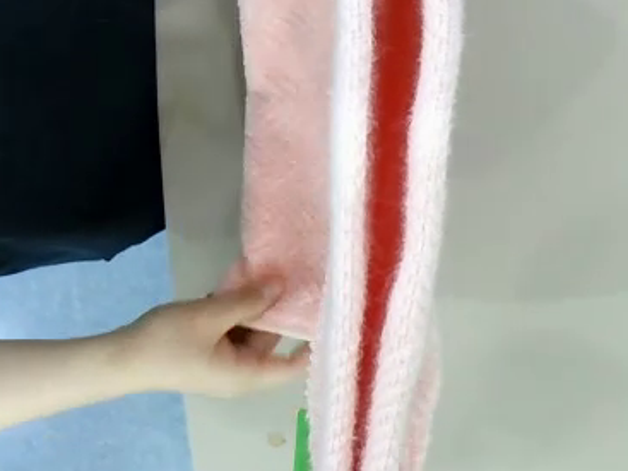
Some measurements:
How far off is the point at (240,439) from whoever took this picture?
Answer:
Somewhere near 24.4 inches.
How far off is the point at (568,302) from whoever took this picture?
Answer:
Somewhere near 19.7 inches.
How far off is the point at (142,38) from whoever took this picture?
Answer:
Somewhere near 22.7 inches.
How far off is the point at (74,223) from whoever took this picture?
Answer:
Somewhere near 20.8 inches.
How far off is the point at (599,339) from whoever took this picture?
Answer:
Somewhere near 19.6 inches.
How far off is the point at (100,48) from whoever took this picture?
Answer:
Somewhere near 20.5 inches.
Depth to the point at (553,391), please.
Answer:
20.3 inches or so.
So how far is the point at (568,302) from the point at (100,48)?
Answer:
About 18.5 inches, straight-line.
